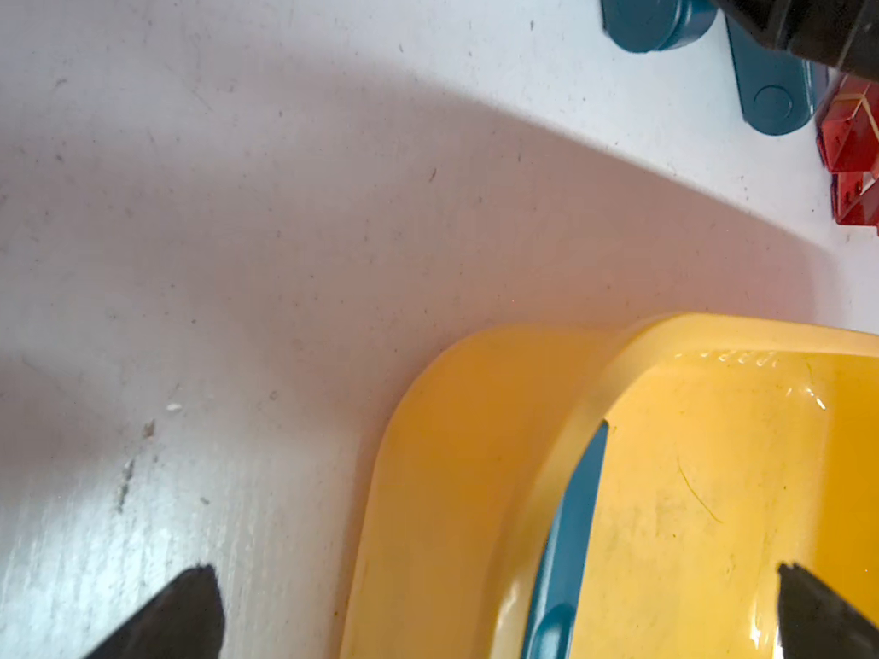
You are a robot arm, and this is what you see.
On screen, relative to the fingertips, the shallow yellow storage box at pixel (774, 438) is higher.
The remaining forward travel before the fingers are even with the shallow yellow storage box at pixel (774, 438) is 187mm.
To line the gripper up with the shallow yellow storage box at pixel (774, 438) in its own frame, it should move 161mm to the right and 133mm down.
